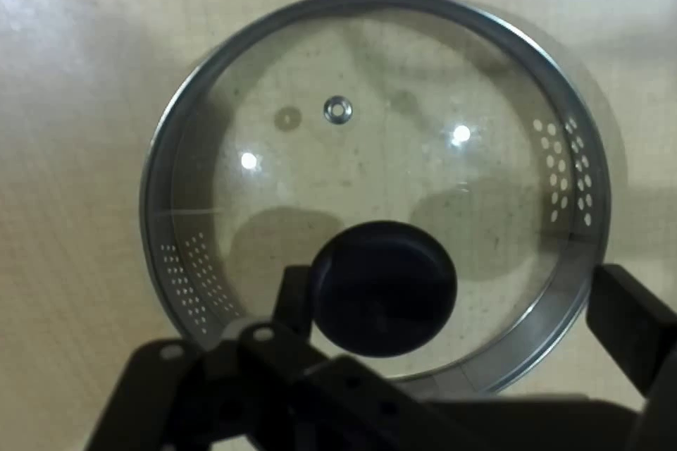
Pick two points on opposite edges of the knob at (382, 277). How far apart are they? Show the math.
Actual span ~ 5.0 cm
Endpoints: (379, 221), (388, 357)
Span in the image = sqrt((388 - 379)**2 + (357 - 221)**2) = 136 px
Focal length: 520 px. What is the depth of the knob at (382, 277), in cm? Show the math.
Depth = focal length * actual span / span in the image = 520 * 5.0 / 136 = 19.1 cm
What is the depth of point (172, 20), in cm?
22.5
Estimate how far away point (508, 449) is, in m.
0.085
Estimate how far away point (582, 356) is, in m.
0.292
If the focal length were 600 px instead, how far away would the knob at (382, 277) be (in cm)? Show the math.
Depth = focal length * actual span / span in the image = 600 * 5.0 / 136 = 22.1 cm
